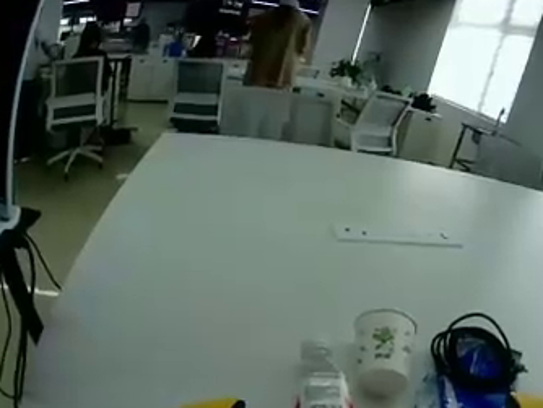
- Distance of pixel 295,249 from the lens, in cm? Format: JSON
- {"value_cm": 56.8}
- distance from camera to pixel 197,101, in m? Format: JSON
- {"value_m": 2.730}
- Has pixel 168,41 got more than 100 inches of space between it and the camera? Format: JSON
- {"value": true}
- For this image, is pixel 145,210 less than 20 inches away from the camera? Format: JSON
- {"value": false}
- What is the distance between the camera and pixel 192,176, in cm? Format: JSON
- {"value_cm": 79.8}
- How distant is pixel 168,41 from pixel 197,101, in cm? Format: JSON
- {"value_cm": 319.5}
